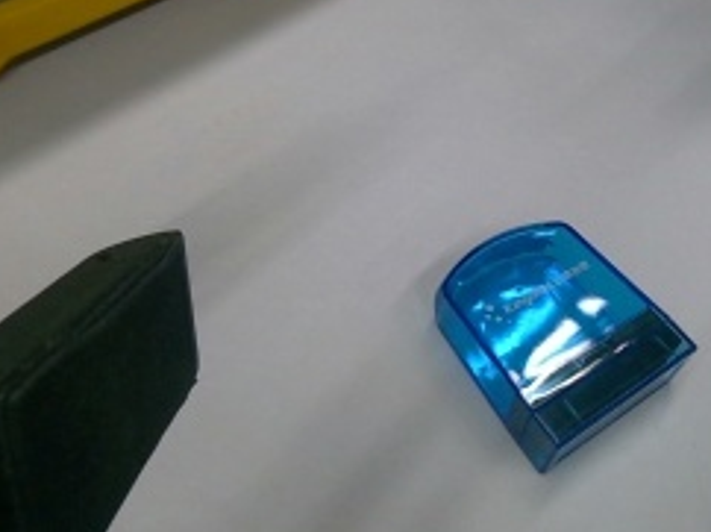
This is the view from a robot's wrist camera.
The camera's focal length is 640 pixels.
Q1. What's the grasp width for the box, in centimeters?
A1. roughly 5 cm

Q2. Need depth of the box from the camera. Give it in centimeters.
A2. roughly 17 cm

